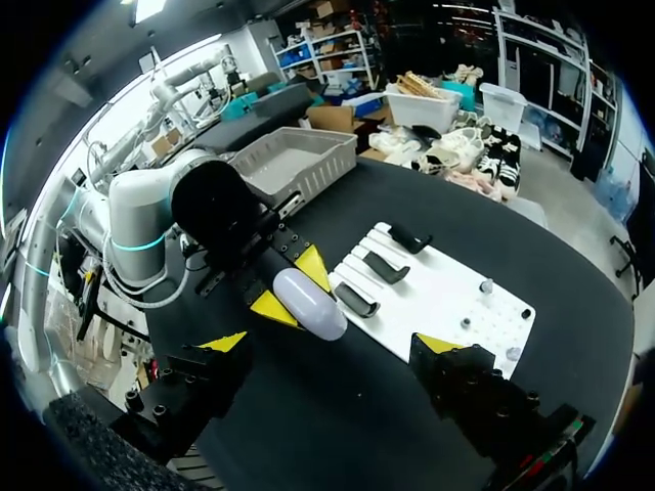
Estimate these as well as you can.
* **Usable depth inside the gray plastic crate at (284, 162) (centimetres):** 7.9
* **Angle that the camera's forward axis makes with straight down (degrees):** 41
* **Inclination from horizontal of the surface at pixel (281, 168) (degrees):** 1
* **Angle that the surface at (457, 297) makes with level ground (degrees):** 0
